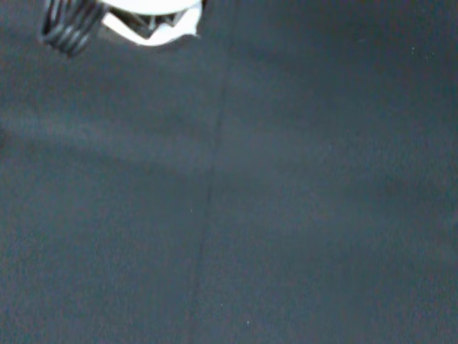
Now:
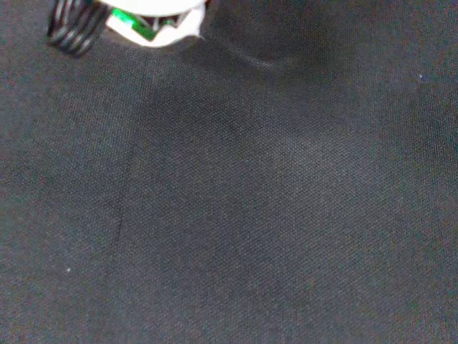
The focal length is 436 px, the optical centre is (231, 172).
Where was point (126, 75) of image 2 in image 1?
[210, 131]
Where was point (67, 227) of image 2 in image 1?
[190, 192]
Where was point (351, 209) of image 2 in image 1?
[300, 196]
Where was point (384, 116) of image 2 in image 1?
[316, 159]
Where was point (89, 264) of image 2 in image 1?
[199, 207]
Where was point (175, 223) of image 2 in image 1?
[231, 194]
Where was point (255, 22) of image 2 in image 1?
[264, 112]
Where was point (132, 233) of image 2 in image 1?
[214, 197]
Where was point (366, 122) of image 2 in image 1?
[308, 161]
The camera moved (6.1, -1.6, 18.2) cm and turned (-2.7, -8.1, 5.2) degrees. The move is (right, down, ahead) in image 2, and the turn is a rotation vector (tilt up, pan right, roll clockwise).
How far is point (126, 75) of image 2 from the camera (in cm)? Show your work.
Match in image 1: (210, 131)
Lens distortion: small
With the camera's turn undone = (210, 131) rotated by (2.7, 8.1, -5.2) degrees = (267, 109)
Parallax in x = 267 - 126 = 141 px
Pixels from centre = 267 - 231 = 36 px
Depth = (focal length * move right - pixels from centre * move ahead) / parallax = (436 * 6.1 - 36 * 18.2) / 141 = (2659.6 - 655.2) / 141 = 2004.4 / 141 = 14.2 cm
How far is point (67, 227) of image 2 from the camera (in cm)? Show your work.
Match in image 1: (190, 192)
Lens distortion: small
With the camera's turn undone = (190, 192) rotated by (2.7, 8.1, -5.2) degrees = (253, 172)
Parallax in x = 253 - 67 = 186 px
Pixels from centre = 253 - 231 = 22 px
Depth = (focal length * move right - pixels from centre * move ahead) / parallax = (436 * 6.1 - 22 * 18.2) / 186 = (2659.6 - 400.4) / 186 = 2259.2 / 186 = 12.1 cm
